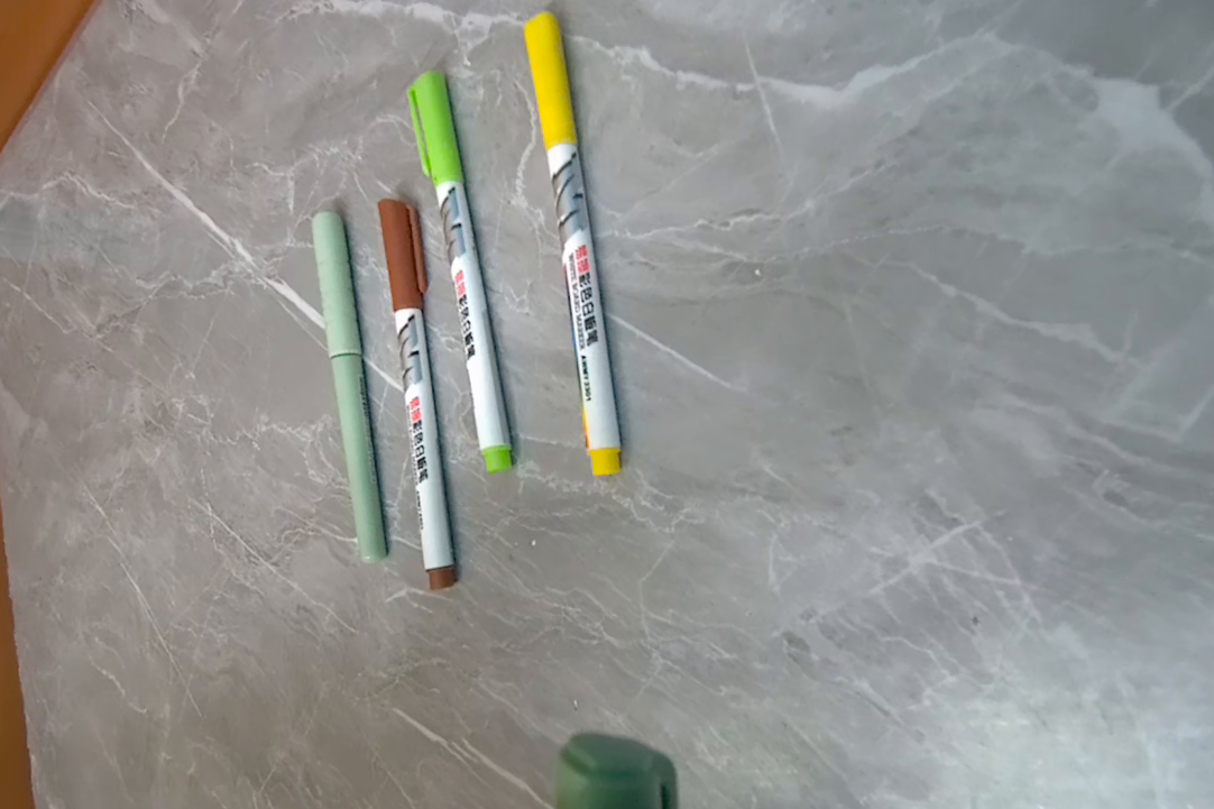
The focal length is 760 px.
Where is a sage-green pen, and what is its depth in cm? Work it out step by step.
Pixel: (336, 266)
Endpoints: (326, 210), (373, 561)
Span in the image = √((373 - 326)² + (561 - 210)²) = 354 px
Real span ≈ 13.9 cm
Distance = focal length · real span / span in the image = 760 · 13.9 / 354 = 29.8 cm
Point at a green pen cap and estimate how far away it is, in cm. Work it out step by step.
Pixel: (425, 98)
Endpoints: (424, 73), (444, 183)
Span in the image = √((444 - 424)² + (183 - 73)²) = 112 px
Real span ≈ 4.0 cm
Distance = focal length · real span / span in the image = 760 · 4.0 / 112 = 27.1 cm
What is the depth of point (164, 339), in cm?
42.4
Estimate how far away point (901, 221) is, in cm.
19.1
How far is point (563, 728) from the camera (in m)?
0.258
